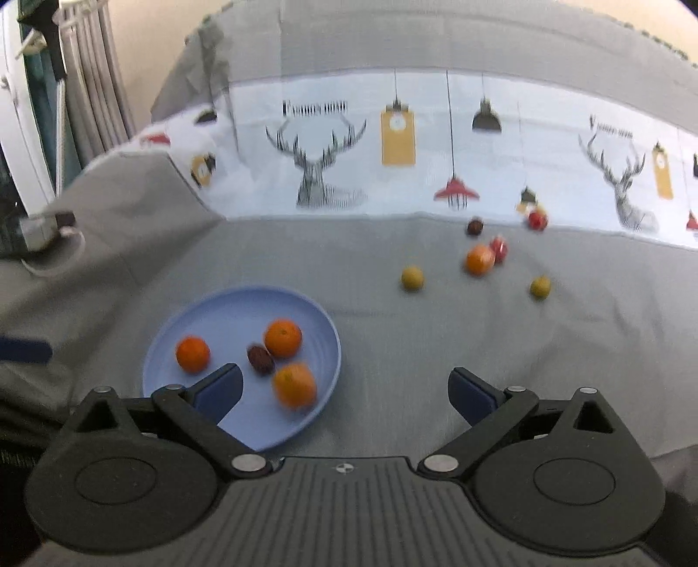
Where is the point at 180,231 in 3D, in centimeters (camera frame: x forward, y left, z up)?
(44.1, 25.0, 9.3)

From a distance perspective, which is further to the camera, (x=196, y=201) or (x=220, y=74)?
(x=220, y=74)

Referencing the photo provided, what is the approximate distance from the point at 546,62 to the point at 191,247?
75.0 cm

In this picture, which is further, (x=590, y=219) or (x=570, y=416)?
(x=590, y=219)

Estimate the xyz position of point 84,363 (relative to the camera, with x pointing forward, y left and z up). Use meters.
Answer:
(0.281, 0.304, -0.082)

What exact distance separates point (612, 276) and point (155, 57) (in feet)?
4.051

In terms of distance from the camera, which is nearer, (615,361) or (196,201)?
(615,361)

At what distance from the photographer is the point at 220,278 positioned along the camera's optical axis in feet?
1.386

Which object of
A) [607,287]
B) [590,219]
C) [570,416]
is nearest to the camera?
[570,416]

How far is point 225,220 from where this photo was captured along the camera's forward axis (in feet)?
1.756

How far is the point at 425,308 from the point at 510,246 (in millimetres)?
185

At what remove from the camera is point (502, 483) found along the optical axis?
0.049 meters

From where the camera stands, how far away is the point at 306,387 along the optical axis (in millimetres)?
259

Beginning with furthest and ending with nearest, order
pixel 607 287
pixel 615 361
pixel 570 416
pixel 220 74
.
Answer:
pixel 220 74, pixel 607 287, pixel 615 361, pixel 570 416

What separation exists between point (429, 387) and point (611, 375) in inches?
8.20

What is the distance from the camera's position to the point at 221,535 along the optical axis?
0.036m

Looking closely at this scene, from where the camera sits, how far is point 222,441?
0.210 ft

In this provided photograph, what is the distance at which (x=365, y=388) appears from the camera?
0.939ft

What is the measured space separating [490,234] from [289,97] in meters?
0.450

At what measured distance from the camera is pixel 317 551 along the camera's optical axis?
36 mm

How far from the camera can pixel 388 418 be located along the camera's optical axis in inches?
10.23

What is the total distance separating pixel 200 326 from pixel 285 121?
43.5 cm

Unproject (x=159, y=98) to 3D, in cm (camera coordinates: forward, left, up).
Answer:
(62.4, 47.9, 49.8)
